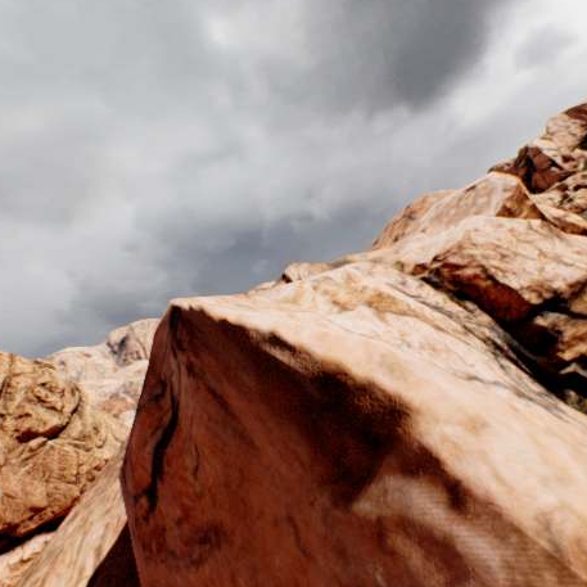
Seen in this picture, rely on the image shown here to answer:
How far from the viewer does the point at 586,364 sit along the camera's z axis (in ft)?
45.7

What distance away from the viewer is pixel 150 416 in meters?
6.91

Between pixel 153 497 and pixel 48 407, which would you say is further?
pixel 48 407

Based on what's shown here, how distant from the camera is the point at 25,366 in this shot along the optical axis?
191 feet

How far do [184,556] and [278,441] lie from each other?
10.1 feet

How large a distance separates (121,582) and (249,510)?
7307 millimetres

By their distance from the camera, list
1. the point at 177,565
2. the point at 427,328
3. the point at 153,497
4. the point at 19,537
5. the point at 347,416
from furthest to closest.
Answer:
the point at 19,537, the point at 427,328, the point at 153,497, the point at 177,565, the point at 347,416

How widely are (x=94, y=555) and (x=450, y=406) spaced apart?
1121 cm

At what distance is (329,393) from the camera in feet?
12.2

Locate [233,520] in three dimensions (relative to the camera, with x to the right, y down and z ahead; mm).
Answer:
(-697, 2675, 4732)

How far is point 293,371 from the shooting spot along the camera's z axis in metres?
3.98

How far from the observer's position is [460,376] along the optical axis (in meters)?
9.23

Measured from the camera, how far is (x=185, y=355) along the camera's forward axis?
18.4ft

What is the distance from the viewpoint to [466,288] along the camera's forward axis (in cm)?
1551

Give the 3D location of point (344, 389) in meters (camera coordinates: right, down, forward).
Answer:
(0.47, 0.87, 3.62)

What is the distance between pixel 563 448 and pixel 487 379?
274 inches

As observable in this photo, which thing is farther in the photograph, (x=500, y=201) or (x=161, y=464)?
(x=500, y=201)

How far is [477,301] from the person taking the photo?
1525 cm

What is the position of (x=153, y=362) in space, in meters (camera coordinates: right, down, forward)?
(-2.49, 1.27, 7.44)

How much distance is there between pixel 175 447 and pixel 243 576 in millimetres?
2110

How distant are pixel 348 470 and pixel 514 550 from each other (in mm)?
1376

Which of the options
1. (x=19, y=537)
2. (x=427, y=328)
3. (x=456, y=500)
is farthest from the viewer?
(x=19, y=537)
